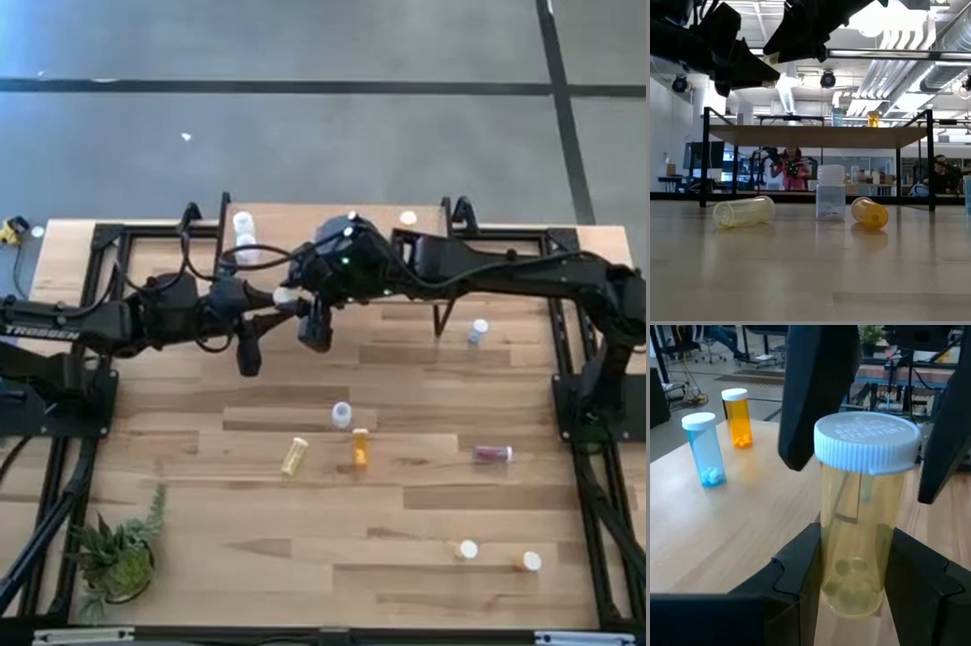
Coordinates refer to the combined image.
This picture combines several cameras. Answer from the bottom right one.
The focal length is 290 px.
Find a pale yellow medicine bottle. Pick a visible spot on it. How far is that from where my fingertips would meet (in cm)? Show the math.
Where the fingertips would meet: at (855, 538), depth: about 11.0 cm
Pale yellow medicine bottle: at (853, 535), depth: about 8.3 cm
Ahead = object depth - fingertip depth = 8.3 - 11.0 = -2.7 cm
Right of the fingertips: about -0.3 cm
Down from the fingertips: about -0.6 cm
Straight-line distance = sqrt(ahead^2 + right^2 + down^2) = sqrt((-2.7)^2 + (-0.3)^2 + (-0.6)^2) = 2.8 cm
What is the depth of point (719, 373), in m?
4.62
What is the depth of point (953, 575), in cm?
6.7
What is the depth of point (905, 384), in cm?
154.5
